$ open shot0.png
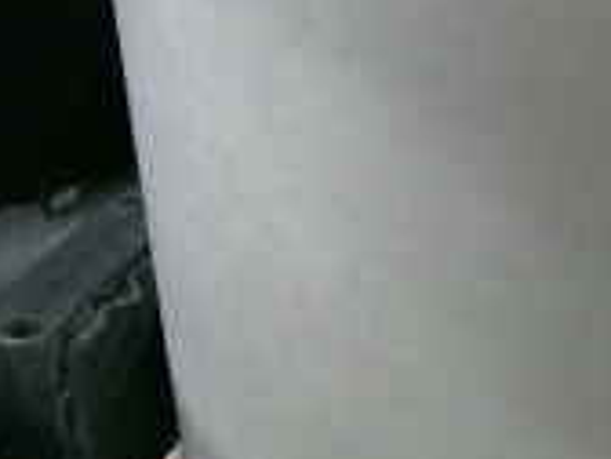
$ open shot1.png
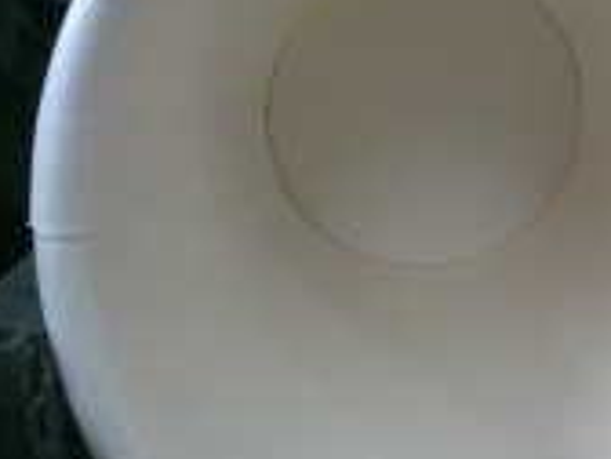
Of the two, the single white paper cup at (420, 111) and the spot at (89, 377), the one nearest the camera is the spot at (89, 377).
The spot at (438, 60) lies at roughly 11.3cm from the camera.
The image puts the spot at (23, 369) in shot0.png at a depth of 7.0cm.
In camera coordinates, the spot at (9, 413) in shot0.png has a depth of 7.2cm.
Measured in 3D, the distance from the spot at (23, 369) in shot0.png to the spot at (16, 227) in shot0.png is 163.0cm.
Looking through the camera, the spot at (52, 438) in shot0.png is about 7.2cm away.
